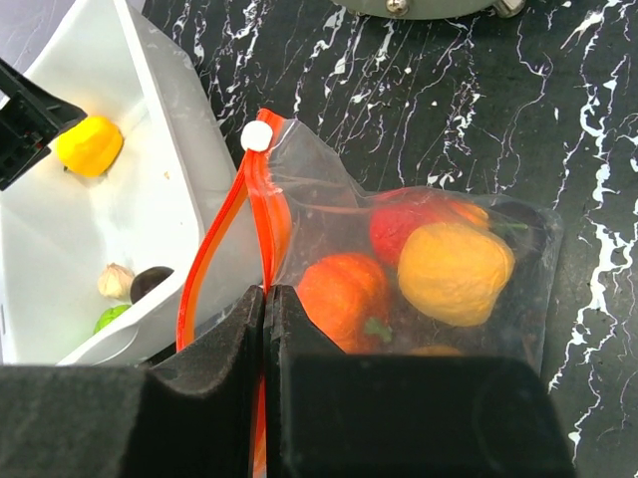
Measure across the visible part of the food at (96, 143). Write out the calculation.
Physical span: about 9.3 cm
Opposite edges: (65, 165), (118, 129)
Span in pixels = sqrt((118 - 65)^2 + (165 - 129)^2) = 64 px
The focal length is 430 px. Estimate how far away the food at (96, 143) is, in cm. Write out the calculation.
Depth = focal length * physical span / span in pixels = 430 * 9.3 / 64 = 62.5 cm
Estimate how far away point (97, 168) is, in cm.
65.4
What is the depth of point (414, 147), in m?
0.405
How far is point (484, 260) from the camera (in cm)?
25.0
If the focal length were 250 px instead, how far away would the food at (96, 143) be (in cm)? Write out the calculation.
Depth = focal length * physical span / span in pixels = 250 * 9.3 / 64 = 36.3 cm
